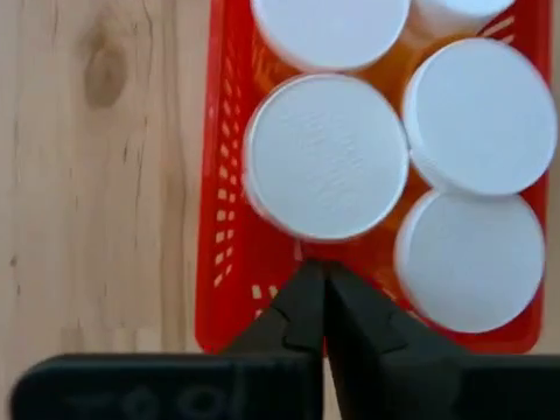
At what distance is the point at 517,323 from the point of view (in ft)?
0.388

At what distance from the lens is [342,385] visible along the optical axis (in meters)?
0.080

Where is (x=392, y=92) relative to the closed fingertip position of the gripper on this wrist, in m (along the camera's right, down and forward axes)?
(0.021, -0.055, 0.004)

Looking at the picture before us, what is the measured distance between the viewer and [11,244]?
15.3 cm

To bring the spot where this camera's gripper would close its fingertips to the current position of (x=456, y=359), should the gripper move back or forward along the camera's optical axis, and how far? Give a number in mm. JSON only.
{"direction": "back", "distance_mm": 72}

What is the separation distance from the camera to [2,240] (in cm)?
15.2

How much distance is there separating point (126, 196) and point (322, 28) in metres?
0.104

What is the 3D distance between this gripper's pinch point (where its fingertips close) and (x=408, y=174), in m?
0.039

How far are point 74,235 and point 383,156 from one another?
0.127 m

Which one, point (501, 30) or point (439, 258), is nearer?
point (439, 258)

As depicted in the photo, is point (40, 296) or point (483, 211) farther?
point (40, 296)

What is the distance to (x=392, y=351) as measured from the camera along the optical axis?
5.8 cm

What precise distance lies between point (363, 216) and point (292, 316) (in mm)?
42

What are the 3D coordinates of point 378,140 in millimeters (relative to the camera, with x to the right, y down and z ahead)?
(27, -19, 103)

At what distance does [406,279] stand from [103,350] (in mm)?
126

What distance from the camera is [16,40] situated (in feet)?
0.512

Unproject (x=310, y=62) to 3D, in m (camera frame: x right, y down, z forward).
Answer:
(0.009, -0.041, 0.104)

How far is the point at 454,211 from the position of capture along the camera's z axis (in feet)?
0.351

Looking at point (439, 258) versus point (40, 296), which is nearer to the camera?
point (439, 258)

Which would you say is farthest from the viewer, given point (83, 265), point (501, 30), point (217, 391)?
point (83, 265)

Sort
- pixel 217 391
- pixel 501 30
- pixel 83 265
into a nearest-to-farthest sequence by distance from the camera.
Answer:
pixel 217 391, pixel 501 30, pixel 83 265

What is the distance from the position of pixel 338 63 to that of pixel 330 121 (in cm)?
1.7

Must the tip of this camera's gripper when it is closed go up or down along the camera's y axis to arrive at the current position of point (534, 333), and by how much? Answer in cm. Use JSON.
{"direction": "down", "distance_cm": 2.0}

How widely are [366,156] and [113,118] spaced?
112mm

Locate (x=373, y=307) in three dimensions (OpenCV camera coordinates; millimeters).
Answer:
(19, 19, 74)

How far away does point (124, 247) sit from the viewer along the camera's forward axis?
0.159m

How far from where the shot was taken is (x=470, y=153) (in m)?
0.104
